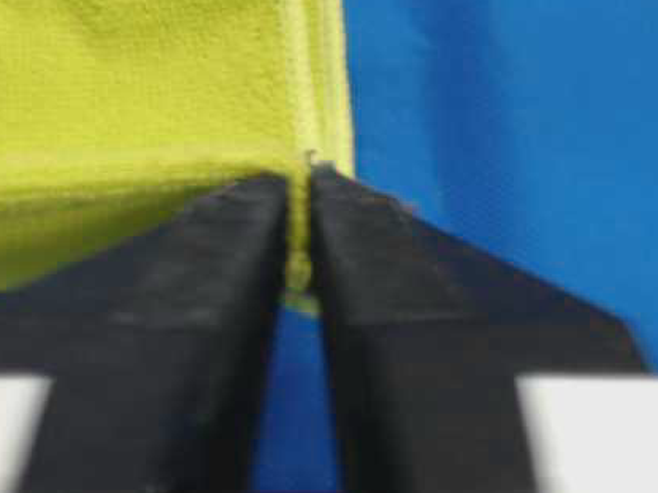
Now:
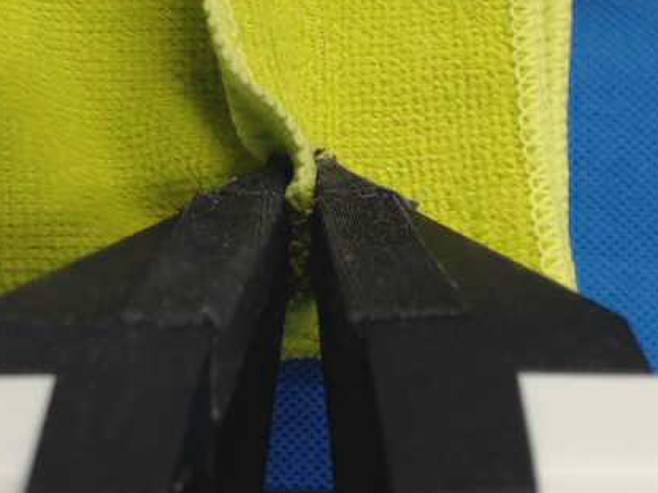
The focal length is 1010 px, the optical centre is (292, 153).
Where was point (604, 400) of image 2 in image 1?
on the gripper
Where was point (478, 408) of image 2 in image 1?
on the gripper
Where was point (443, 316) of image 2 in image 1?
on the gripper
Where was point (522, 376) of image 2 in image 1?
on the gripper
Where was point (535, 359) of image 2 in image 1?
on the gripper
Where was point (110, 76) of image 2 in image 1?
out of view
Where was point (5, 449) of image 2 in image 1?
on the gripper
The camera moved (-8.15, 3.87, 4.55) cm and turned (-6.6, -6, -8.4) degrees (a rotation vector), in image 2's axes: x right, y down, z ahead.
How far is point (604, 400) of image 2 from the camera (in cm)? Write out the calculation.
Same point in image 1: it moves with the camera, so can't triangulate
Depth ≈ 6.6 cm
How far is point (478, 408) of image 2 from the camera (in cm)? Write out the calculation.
Same point in image 1: it moves with the camera, so can't triangulate
Depth ≈ 6.7 cm
